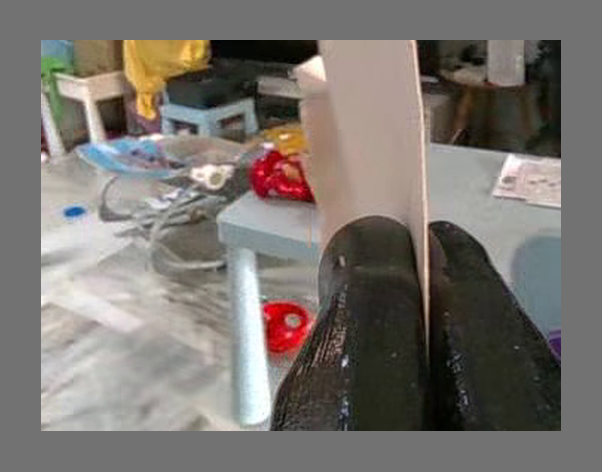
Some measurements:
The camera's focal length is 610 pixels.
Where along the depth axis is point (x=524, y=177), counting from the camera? 1.078 metres
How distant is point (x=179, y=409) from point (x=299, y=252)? 0.523 metres
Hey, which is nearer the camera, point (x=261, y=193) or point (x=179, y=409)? point (x=261, y=193)
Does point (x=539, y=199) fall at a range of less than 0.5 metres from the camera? no
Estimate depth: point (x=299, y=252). 0.952 metres
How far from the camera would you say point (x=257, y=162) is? 1.063 metres
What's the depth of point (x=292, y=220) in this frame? 0.991 metres
